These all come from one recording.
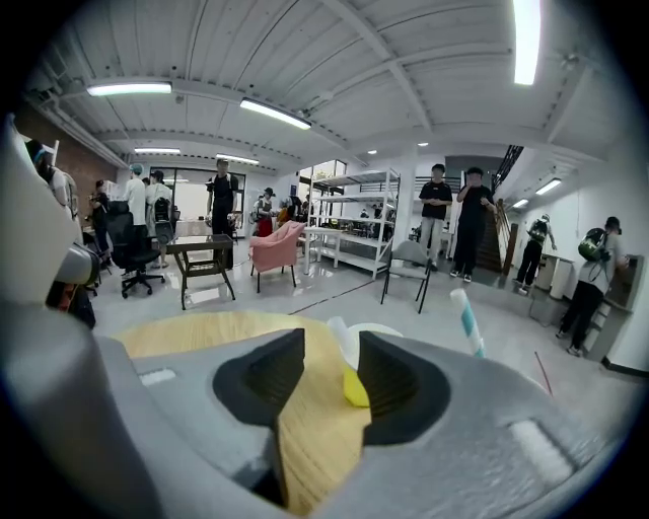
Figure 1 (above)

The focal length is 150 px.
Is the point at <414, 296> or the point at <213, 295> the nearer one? the point at <213, 295>
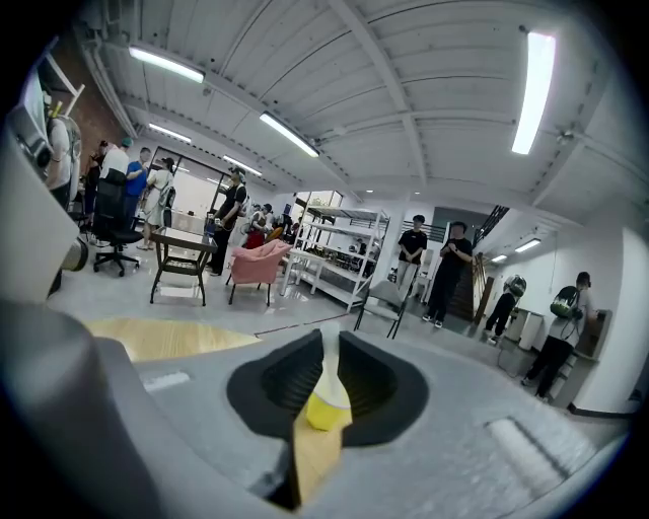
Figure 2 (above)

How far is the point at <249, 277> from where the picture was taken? 1.76 m
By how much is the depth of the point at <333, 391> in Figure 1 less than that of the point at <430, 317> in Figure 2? 2.20 m
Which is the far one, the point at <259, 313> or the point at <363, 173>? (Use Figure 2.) the point at <363, 173>
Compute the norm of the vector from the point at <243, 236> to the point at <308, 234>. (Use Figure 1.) 4.27 m
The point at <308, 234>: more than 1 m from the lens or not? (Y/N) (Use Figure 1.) Y
